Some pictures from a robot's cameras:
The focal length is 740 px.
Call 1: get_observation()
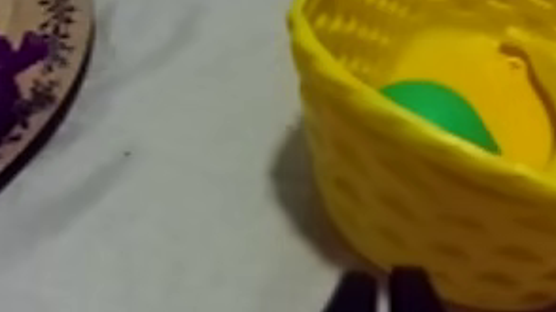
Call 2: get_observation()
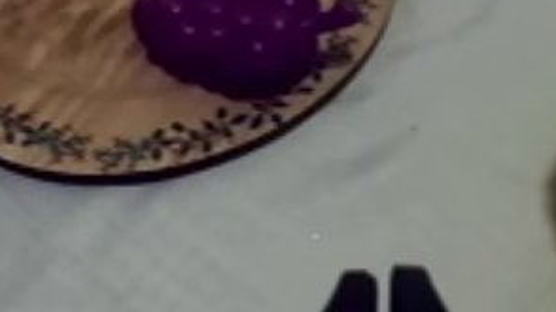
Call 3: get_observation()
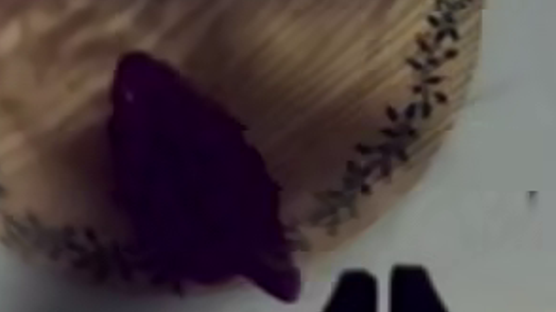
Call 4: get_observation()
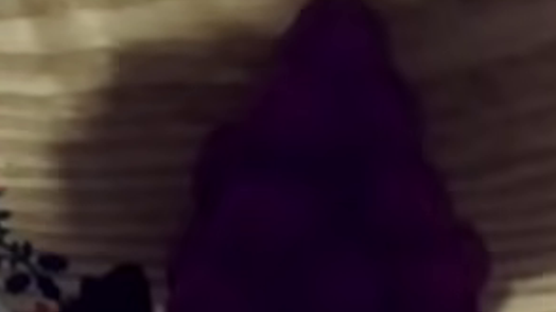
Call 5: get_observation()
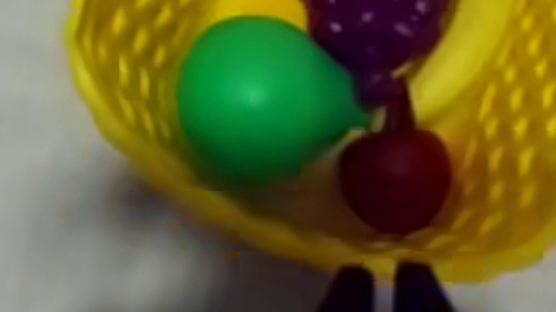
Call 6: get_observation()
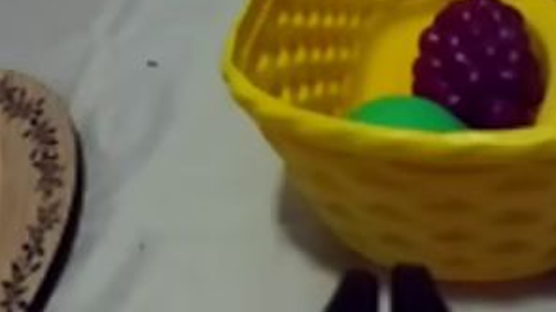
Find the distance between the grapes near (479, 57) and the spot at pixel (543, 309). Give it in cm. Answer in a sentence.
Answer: That's roughly 11.8 cm.
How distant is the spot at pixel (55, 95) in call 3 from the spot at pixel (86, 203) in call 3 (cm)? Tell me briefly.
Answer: Somewhere around 5.1 cm.
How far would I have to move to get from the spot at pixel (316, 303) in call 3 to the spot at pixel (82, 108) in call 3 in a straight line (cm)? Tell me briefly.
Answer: Close to 14.5 cm.
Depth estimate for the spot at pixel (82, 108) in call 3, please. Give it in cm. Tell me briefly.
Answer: Approximately 33.3 cm.
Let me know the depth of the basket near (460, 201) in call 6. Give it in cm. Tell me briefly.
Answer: About 24.7 cm.
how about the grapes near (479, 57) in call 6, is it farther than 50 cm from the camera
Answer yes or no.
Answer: no
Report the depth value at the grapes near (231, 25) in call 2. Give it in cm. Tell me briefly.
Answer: 32.6 cm, roughly.
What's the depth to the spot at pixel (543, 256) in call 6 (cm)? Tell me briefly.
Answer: Roughly 27.4 cm.
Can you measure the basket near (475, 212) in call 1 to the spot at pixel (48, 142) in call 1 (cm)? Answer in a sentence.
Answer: The distance is about 21.2 cm.
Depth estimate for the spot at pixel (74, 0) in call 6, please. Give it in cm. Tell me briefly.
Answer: Around 54.3 cm.
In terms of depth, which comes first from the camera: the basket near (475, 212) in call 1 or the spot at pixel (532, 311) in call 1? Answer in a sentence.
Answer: It looks like the basket near (475, 212) in call 1 is nearer.
